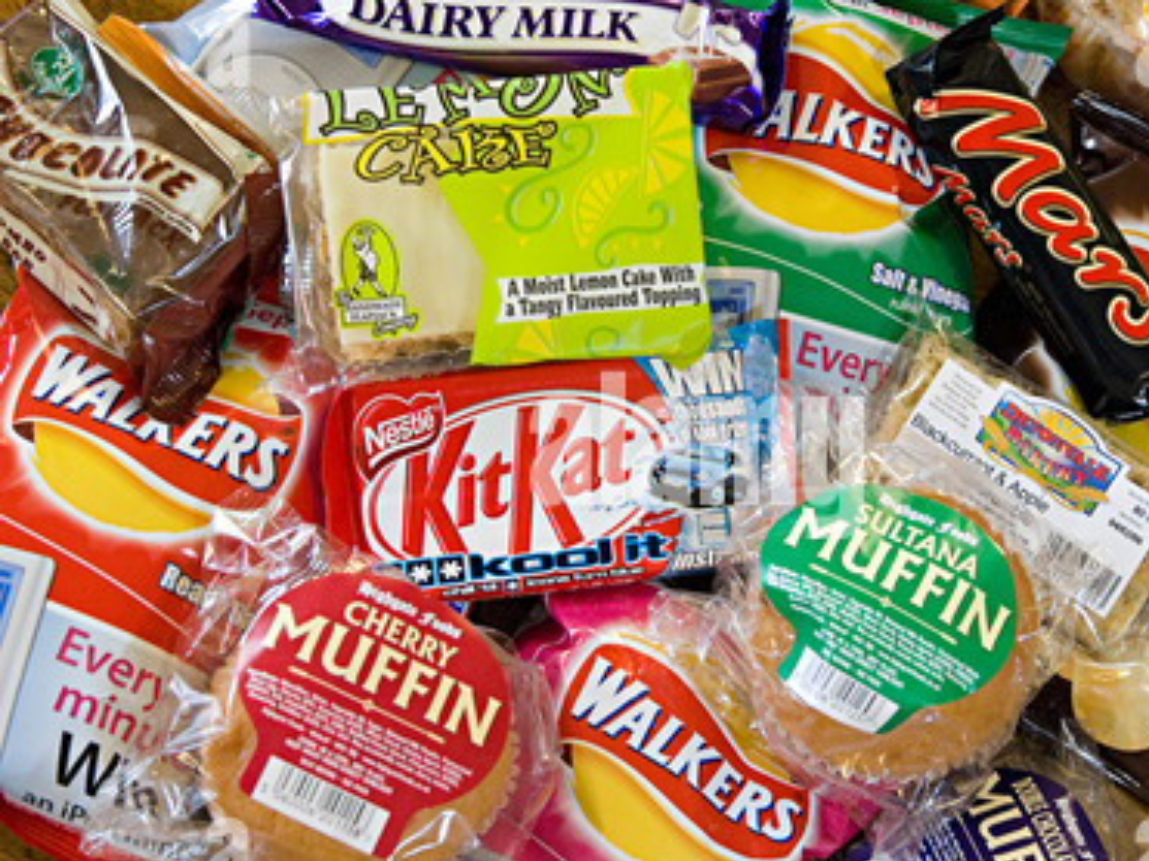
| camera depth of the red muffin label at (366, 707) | 50 centimetres |
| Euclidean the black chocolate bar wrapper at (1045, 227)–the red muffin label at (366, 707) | 24 centimetres |
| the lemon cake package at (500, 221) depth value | 53 centimetres |
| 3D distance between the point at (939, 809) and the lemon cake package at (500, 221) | 21 centimetres |
